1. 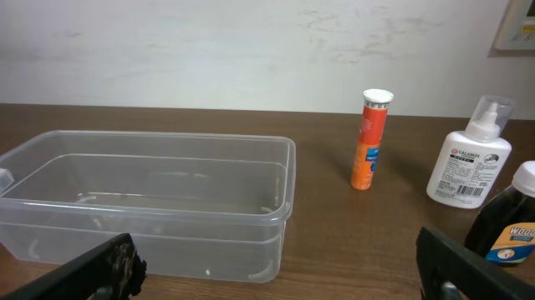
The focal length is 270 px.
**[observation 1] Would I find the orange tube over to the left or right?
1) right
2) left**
1

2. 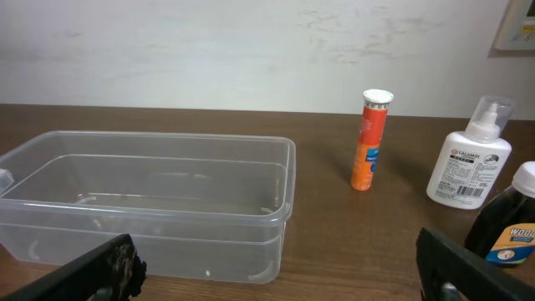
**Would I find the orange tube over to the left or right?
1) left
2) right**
2

